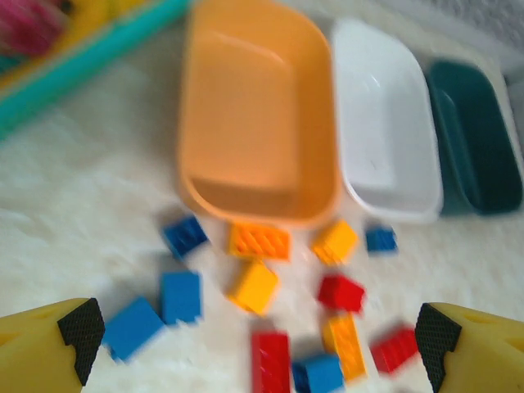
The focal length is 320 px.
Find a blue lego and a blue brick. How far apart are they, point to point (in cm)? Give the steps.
Blue lego: at (137, 322), depth ≈ 24.8 cm
Blue brick: at (181, 286), depth ≈ 27.2 cm
Gap across the image ≈ 3.6 cm
Depth gap = 27.2 - 24.8 = 2.4 cm
Straight-line distance = sqrt(gap across the image^2 + depth gap^2) = sqrt(3.6^2 + 2.4^2) = 4.3 cm
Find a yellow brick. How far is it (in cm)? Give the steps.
Position in the image: (251, 294)
Edges: (243, 308), (268, 268)
Span in the image = sqrt((268 - 243)^2 + (308 - 268)^2) = 47 px
Actual span ≈ 4.3 cm
Distance from the camera = focal length * actual span / span in the image = 320 * 4.3 / 47 = 29.3 cm
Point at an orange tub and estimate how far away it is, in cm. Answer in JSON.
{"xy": [257, 147], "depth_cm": 36.7}
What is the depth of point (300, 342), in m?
0.34
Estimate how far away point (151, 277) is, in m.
0.29
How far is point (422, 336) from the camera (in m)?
0.09
